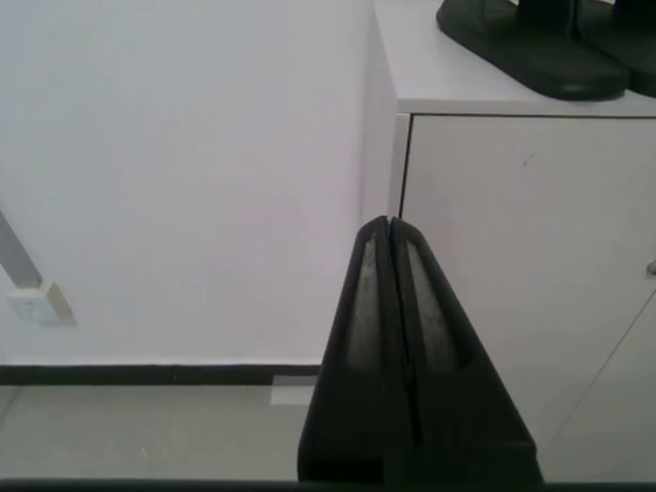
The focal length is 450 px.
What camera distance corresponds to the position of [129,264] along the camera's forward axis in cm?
72.9

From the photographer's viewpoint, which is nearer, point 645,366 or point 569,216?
point 569,216

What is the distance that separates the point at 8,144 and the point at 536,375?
0.721 m

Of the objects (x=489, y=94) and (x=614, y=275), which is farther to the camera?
(x=614, y=275)

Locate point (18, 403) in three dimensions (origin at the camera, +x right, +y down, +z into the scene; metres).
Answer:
(-0.617, 0.316, 0.903)

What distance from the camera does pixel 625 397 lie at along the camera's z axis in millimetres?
500

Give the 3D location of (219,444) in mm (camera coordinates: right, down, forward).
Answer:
(-207, 380, 848)

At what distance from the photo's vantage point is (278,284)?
2.471 feet

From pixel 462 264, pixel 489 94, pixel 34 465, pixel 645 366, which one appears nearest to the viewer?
pixel 489 94

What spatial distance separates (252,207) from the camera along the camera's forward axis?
0.657m

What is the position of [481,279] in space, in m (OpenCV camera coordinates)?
(0.134, 0.029, 0.377)

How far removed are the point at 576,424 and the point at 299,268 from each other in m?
0.453

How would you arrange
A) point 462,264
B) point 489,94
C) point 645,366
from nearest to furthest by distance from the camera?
point 489,94 → point 462,264 → point 645,366

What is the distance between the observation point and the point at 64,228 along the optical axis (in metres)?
0.686

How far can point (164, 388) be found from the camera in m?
0.924

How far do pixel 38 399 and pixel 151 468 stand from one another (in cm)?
28.8

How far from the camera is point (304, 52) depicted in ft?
1.746

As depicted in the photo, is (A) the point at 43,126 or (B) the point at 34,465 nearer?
(A) the point at 43,126

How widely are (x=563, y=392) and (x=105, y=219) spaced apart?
66.6 cm

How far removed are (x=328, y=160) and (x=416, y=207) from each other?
11.95 inches

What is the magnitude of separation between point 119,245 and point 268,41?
0.393 meters

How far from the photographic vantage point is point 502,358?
0.454 m

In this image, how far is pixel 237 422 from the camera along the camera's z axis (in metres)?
0.875
